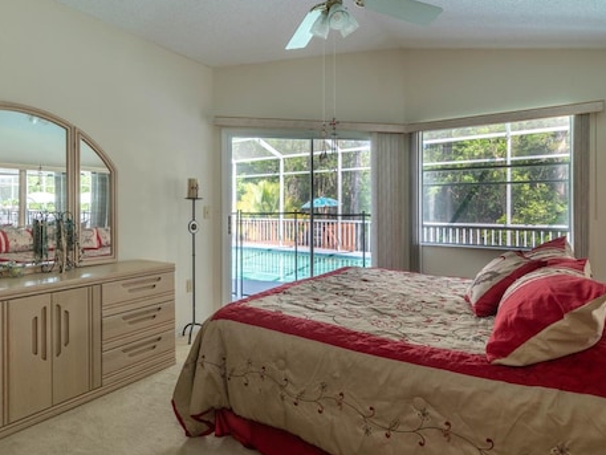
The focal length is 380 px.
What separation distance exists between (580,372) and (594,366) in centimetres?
5

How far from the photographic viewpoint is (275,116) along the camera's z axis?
3918 mm

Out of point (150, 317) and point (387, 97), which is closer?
point (150, 317)

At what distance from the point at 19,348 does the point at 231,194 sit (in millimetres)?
2412

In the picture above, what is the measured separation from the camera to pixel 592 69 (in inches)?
133

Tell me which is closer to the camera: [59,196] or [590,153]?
[59,196]

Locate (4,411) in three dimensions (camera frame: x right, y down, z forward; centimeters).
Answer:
(-153, 95, 186)

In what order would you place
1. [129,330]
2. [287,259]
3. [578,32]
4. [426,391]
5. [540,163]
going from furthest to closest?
1. [287,259]
2. [540,163]
3. [578,32]
4. [129,330]
5. [426,391]

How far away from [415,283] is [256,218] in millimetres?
2030

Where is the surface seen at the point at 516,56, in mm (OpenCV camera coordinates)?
(1925, -1561, 3619)

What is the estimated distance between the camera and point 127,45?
119 inches

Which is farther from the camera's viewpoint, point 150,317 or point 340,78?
point 340,78

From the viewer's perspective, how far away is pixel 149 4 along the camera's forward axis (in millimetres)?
2643

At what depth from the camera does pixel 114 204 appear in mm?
2906

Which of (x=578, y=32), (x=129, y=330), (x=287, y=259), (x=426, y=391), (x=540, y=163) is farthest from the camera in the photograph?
(x=287, y=259)

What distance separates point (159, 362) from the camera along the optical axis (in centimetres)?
273

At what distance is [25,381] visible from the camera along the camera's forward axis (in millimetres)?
1946

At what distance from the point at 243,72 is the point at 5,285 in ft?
9.54

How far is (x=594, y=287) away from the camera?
1374mm

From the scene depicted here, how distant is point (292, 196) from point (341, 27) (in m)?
2.27

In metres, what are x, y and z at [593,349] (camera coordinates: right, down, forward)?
(0.92, 0.39, 1.31)

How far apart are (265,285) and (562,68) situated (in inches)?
139

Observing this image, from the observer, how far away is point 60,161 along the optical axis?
2.54 meters
